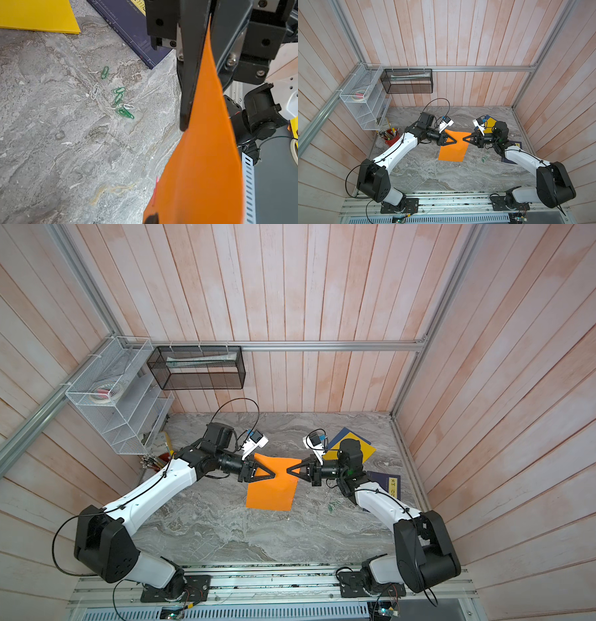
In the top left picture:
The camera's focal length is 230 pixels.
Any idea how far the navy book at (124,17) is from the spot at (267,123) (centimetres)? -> Best guess: 35.6 centimetres.
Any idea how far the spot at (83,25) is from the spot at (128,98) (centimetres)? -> Best guess: 15.2 centimetres.
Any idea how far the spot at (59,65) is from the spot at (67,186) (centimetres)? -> Best guess: 17.2 centimetres.
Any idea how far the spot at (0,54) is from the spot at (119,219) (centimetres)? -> Best guess: 26.5 centimetres.
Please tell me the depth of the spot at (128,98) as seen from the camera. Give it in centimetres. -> I'd estimate 41.7 centimetres.
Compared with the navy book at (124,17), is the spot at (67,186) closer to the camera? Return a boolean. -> true
